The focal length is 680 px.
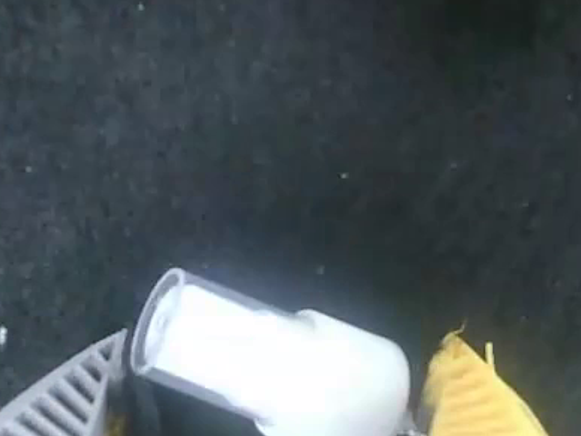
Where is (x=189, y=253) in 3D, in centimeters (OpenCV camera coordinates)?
(-1.8, 0.6, 12.0)

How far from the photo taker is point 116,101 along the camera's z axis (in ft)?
0.359

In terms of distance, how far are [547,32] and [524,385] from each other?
7.1 centimetres

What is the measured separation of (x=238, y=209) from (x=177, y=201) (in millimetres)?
11

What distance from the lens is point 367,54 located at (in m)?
0.119

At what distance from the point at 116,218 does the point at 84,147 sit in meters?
0.013

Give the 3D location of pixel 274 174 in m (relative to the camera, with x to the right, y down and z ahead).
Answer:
(-0.003, -0.008, 0.120)

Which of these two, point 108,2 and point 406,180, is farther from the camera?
point 406,180

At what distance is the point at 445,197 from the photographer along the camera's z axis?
131 mm

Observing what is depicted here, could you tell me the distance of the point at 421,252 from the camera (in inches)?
5.22

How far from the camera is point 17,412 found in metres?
0.095

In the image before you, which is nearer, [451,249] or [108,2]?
[108,2]

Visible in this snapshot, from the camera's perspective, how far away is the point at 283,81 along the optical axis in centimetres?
11.6

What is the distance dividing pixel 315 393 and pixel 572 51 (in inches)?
2.99

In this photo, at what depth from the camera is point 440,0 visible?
0.120m

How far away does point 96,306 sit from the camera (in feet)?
0.386

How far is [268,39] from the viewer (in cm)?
11.4

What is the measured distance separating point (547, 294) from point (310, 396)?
0.060 m

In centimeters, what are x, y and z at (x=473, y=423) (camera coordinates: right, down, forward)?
(2.7, 3.1, 10.5)
